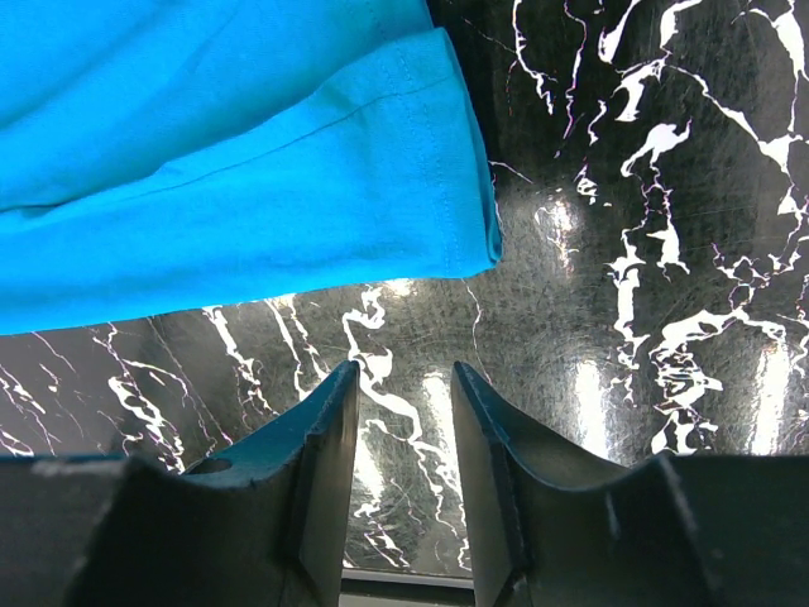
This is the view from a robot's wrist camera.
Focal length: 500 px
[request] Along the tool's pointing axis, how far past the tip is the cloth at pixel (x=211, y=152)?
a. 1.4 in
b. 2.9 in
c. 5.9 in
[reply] b.
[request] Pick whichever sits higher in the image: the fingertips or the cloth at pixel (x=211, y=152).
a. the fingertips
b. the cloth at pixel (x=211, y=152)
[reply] b.
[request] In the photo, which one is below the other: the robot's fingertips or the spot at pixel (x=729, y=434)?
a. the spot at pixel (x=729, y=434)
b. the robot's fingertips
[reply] a.
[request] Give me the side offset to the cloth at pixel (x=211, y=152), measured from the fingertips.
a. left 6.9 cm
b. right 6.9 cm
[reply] a.
